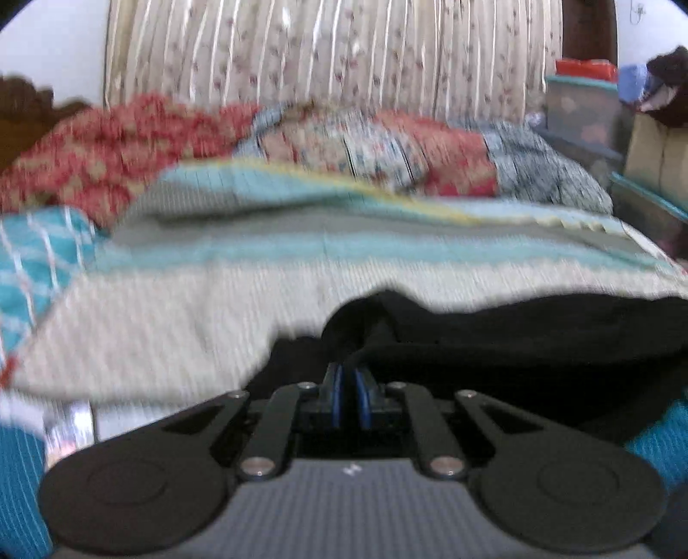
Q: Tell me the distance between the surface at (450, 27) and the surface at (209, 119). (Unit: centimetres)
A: Around 110.6 cm
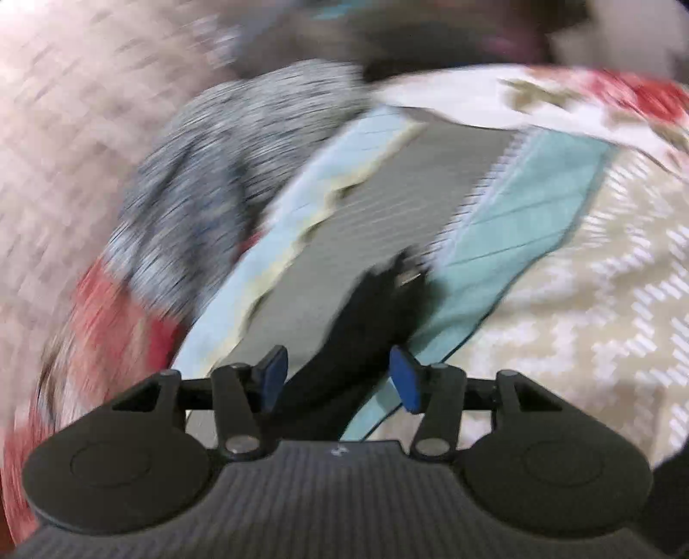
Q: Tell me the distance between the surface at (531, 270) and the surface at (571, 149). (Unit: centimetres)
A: Around 11.7 cm
